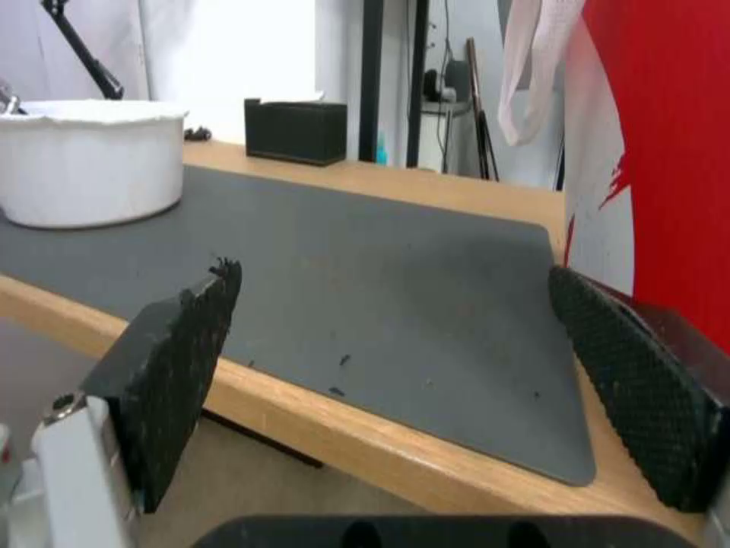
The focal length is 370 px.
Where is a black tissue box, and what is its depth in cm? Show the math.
Pixel: (295, 132)
Edges: (246, 130), (346, 135)
Apparent size = √((346 - 246)² + (135 - 130)²) = 100 px
Actual size ≈ 22.9 cm
Depth = focal length · actual size / apparent size = 370 · 22.9 / 100 = 84.7 cm
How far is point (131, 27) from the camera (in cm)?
101.6
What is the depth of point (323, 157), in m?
0.800
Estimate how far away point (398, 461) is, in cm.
20.9
